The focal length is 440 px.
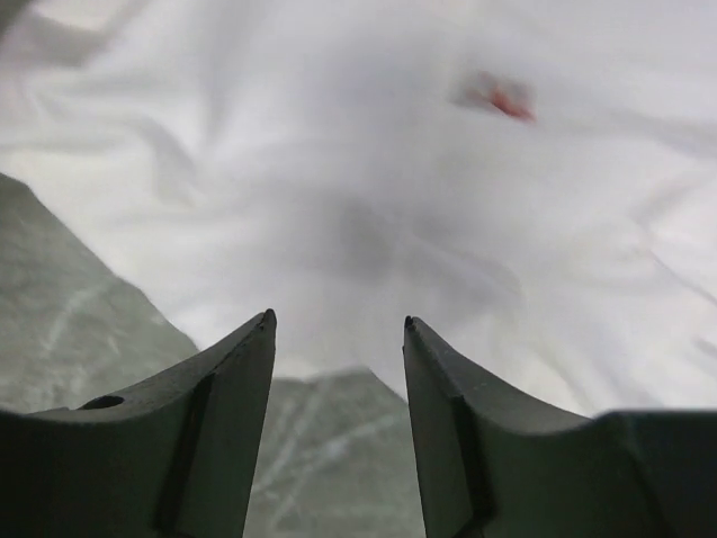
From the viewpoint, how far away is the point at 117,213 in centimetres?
20.3

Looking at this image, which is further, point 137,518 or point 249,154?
point 249,154

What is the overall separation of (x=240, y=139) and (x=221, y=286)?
0.074 metres

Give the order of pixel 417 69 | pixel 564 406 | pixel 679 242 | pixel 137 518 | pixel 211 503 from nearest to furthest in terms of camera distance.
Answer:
pixel 137 518 < pixel 211 503 < pixel 417 69 < pixel 679 242 < pixel 564 406

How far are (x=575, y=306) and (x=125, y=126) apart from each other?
25.2 cm

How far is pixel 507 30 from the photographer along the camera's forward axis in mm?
195

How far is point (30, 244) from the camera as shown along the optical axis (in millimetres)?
204

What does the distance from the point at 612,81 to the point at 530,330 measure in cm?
13.6

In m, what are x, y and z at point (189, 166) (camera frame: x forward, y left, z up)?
(0.200, 0.077, 0.047)

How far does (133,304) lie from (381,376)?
0.459ft

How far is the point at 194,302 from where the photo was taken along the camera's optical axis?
225 millimetres

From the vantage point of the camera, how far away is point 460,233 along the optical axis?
229 millimetres

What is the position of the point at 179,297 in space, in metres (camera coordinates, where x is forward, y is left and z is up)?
(0.223, 0.091, -0.015)

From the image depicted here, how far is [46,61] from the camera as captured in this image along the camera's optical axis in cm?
17.7

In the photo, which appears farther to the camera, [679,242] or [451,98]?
[679,242]

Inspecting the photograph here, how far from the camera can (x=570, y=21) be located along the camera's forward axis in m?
0.197

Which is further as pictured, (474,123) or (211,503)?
(474,123)

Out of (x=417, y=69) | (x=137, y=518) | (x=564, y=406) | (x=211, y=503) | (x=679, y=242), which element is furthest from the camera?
(x=564, y=406)

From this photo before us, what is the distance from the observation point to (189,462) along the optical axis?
0.251 ft

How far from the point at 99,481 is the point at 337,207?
0.564ft

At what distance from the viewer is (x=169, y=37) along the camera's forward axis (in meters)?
0.179

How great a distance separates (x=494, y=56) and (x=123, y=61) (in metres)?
0.160

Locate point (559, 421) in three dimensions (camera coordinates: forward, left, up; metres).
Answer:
(0.065, -0.030, -0.023)
